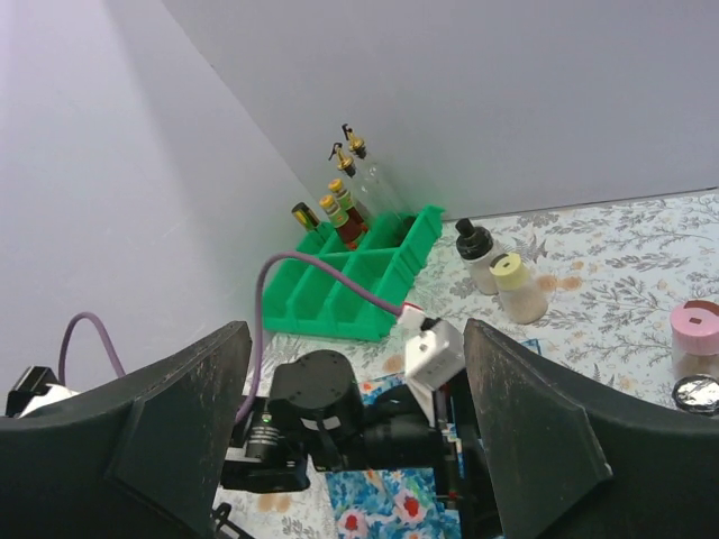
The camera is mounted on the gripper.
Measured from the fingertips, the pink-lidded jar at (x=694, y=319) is 449 millimetres away.
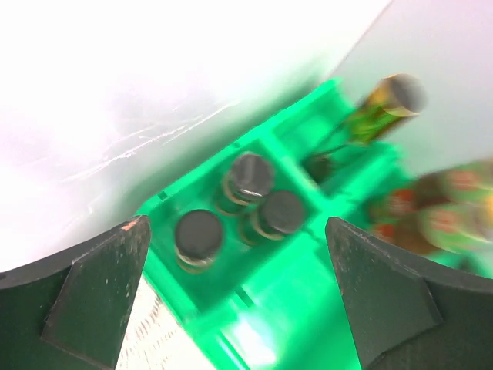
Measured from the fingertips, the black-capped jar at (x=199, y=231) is 101 millimetres away.
